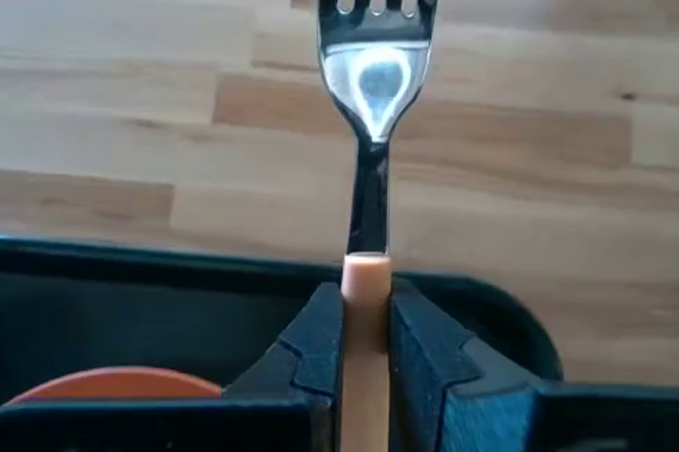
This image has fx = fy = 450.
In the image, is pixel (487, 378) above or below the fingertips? below
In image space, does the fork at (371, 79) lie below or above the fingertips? above
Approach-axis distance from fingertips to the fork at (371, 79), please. 0.017 m
